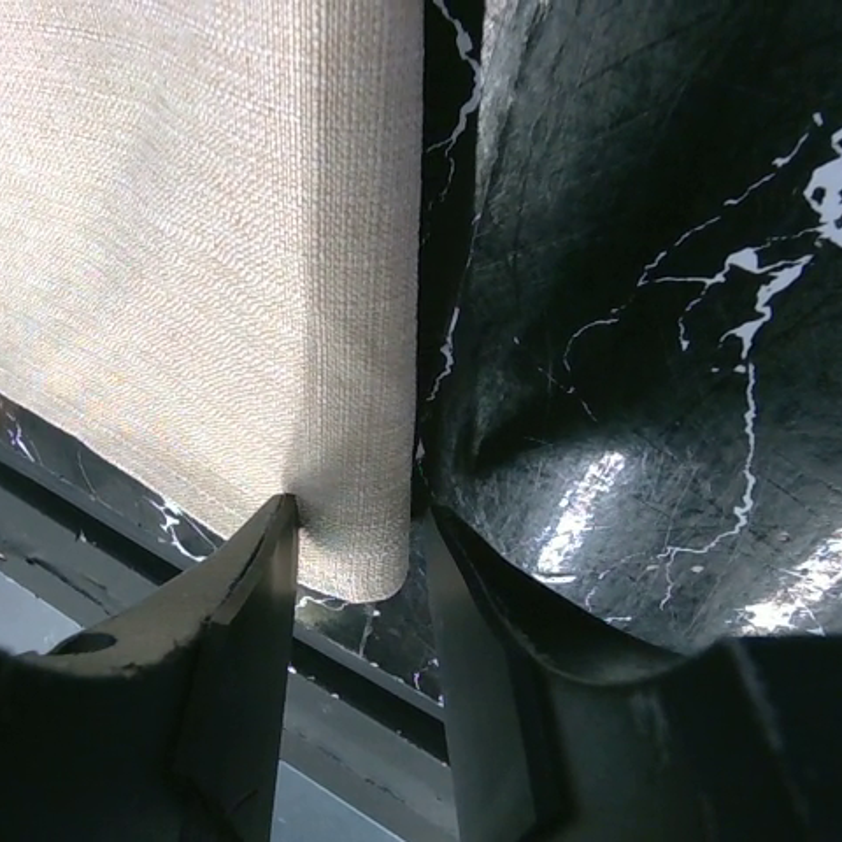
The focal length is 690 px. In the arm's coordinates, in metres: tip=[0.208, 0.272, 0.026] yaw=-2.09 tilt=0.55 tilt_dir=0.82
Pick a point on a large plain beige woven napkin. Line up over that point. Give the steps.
Large plain beige woven napkin: pixel (132, 214)
Spot straight below the gripper: (354, 518)
Error right in the picture ≈ -0.058 m
Error up in the picture ≈ 0.053 m
Picture right, in the arm's axes = (cos(yaw), sin(yaw)) = (cos(-2.09), sin(-2.09)) = (-0.496, -0.868)
Picture up, in the arm's axes = (-sin(yaw), cos(yaw)) = (0.868, -0.496)
Move = error right * picture right + error up * picture up = -0.058 * (-0.496, -0.868) + 0.053 * (0.868, -0.496) = (0.075, 0.024) m
Target = tip + move = (0.208, 0.272) + (0.075, 0.024) = (0.283, 0.296) m
Distance to move = sqrt(0.075^2 + 0.024^2) = 0.079 m
Lined up before moving (within 0.02 m)? 0.079 >= 0.02, so no
